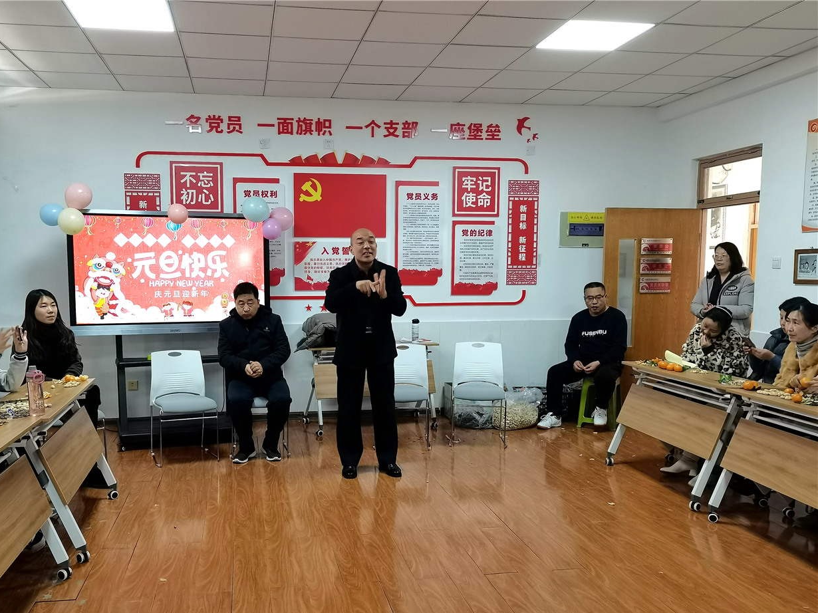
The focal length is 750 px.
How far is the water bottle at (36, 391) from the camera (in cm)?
355.2
